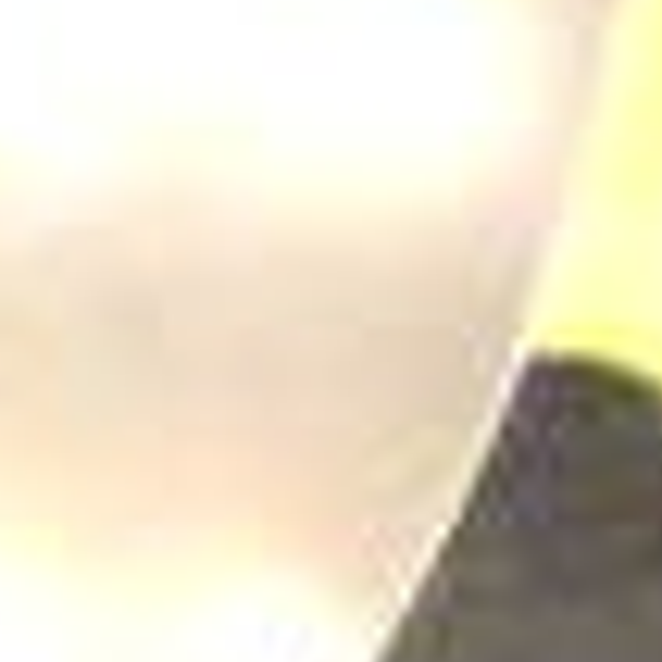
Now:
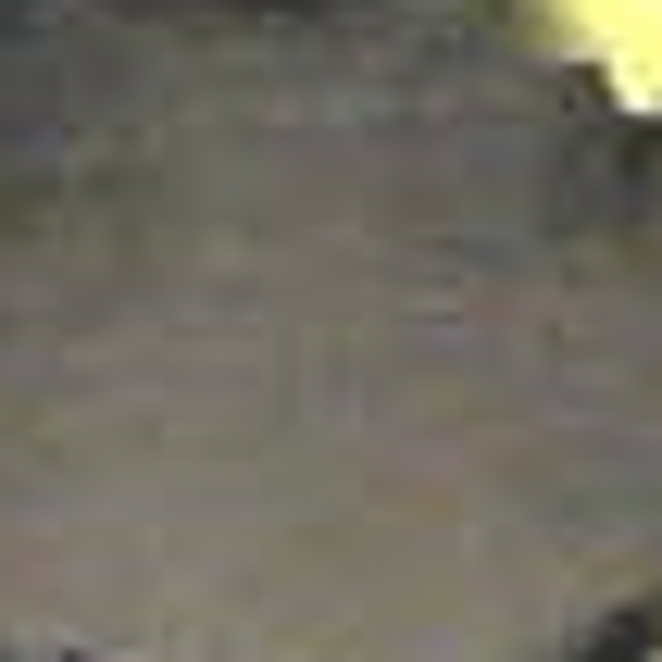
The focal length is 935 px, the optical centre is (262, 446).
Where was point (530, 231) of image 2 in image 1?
[643, 541]
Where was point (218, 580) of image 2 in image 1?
out of view
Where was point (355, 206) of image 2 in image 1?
[494, 539]
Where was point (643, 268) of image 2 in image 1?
out of view
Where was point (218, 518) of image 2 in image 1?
out of view
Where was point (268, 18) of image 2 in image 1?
hidden
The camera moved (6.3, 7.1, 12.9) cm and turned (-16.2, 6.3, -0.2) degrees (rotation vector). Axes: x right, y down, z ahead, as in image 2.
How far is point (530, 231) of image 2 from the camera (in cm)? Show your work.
In image 1: (643, 541)
Lens distortion: too large to triangulate
Estimated depth ≈ 141.1 cm
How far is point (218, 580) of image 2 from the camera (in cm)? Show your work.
In image 1: out of view, so can't triangulate
Estimated depth ≈ 141.8 cm
